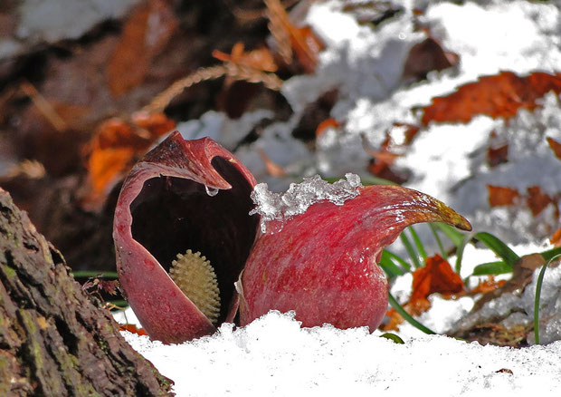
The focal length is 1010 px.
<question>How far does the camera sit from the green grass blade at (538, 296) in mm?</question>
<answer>498 mm.</answer>
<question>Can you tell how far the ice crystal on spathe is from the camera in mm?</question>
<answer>458 mm.</answer>
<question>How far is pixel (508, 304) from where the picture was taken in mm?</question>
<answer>553 mm.</answer>
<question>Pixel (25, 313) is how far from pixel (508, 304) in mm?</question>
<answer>291 mm.</answer>
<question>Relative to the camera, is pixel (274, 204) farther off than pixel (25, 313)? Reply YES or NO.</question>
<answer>YES.</answer>
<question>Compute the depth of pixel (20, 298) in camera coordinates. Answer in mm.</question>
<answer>358 mm.</answer>
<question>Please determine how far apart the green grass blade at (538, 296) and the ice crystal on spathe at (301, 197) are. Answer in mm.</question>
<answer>133 mm.</answer>
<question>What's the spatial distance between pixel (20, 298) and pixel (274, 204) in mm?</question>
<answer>137 mm.</answer>
